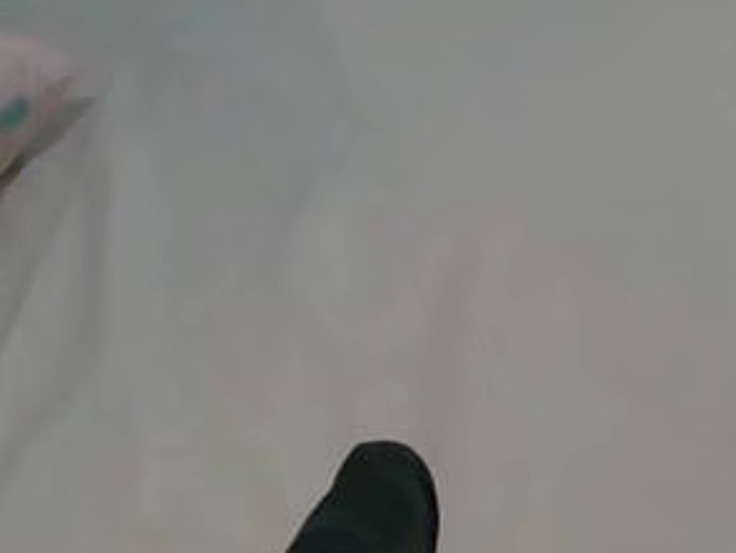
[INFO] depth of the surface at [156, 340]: 57.8 cm
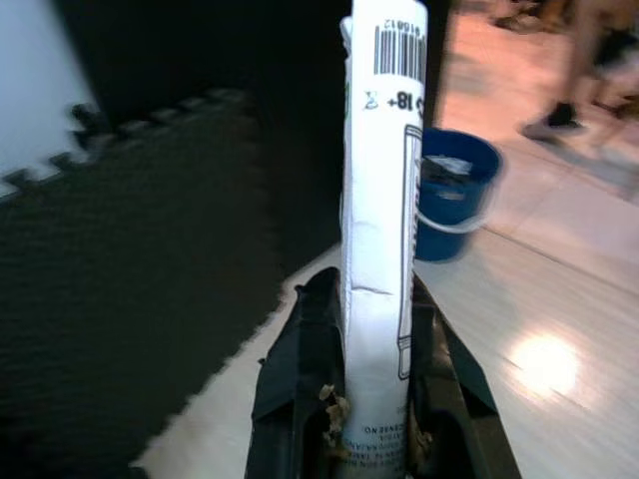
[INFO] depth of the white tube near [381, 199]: 6.6 cm
